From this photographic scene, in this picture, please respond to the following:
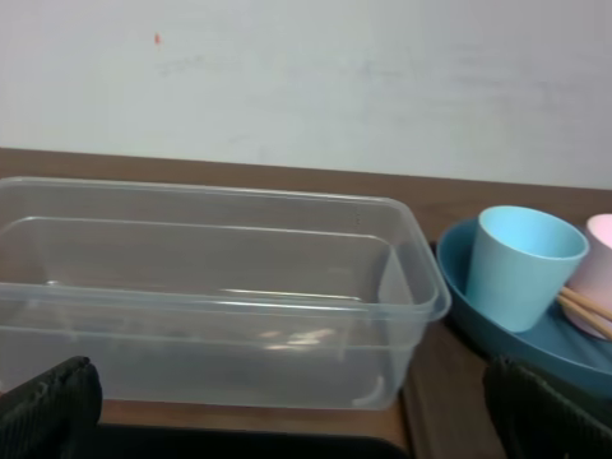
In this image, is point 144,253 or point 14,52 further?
point 14,52

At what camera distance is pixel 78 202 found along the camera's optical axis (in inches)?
12.59

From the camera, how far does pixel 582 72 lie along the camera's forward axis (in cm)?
54.5

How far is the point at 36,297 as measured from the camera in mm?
205

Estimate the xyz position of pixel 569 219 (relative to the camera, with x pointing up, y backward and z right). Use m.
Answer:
(0.012, -0.538, 0.335)

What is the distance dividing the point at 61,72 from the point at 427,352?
0.577 metres

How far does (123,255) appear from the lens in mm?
346

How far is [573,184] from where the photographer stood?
2.055ft

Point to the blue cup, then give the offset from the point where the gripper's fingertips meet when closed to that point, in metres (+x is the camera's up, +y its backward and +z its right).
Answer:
(523,265), offset (0.008, -0.200, 0.157)

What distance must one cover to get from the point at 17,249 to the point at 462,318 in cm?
35.3

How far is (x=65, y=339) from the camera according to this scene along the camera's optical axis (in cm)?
23.0

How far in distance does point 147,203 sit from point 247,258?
0.092 meters

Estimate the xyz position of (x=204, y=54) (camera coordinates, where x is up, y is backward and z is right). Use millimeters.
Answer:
(230, -539, -134)

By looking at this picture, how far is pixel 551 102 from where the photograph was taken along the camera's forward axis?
56.5cm

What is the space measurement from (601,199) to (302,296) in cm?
49.2

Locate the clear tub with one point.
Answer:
(160,287)

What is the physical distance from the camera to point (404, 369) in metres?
0.253

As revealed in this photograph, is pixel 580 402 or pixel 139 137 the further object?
pixel 139 137
